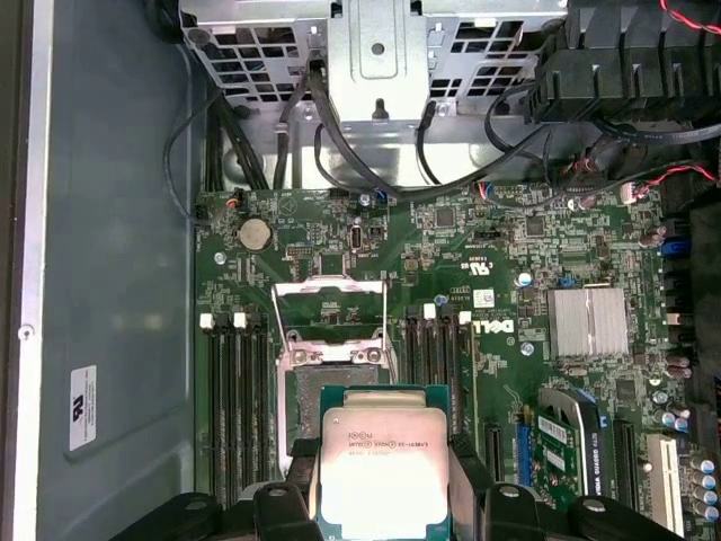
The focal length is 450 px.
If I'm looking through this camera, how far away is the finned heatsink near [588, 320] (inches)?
10.8 inches
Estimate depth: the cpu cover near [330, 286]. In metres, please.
0.287 metres
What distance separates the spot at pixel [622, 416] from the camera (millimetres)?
279 millimetres
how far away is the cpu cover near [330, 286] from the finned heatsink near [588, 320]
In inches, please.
6.4 inches
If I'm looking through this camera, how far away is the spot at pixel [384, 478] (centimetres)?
14.8 centimetres
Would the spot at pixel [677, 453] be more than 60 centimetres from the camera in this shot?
no
